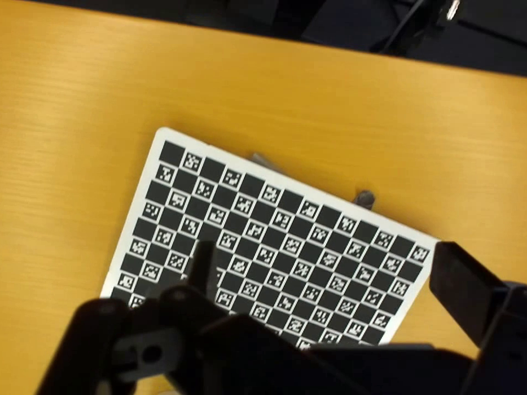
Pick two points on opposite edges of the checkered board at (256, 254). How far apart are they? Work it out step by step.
Real size ≈ 29.8 cm
Edges: (129, 210), (408, 307)
Size in pixels = √((408 − 129)² + (307 − 210)²) = 295 px
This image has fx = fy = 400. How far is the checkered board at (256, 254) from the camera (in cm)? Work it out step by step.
Depth = focal length × real size ÷ size in pixels = 400 × 29.8 ÷ 295 = 40.4 cm
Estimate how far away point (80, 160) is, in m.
0.39
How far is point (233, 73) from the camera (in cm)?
37.8
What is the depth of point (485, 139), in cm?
39.3
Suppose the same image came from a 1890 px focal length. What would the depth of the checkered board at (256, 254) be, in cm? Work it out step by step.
Depth = focal length × real size ÷ size in pixels = 1890 × 29.8 ÷ 295 = 190.9 cm
